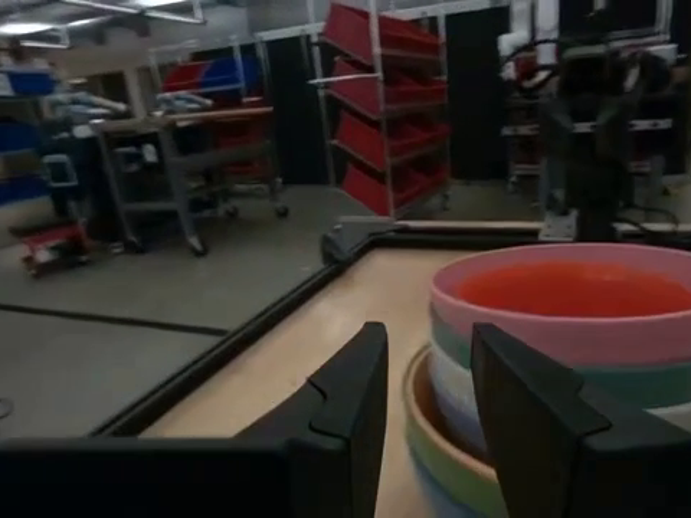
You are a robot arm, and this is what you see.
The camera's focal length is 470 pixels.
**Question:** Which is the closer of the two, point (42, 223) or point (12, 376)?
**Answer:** Point (12, 376)

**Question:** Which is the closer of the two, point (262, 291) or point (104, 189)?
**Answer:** Point (262, 291)

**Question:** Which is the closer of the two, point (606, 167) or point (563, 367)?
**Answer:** Point (563, 367)

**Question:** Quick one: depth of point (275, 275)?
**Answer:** 2.84 m

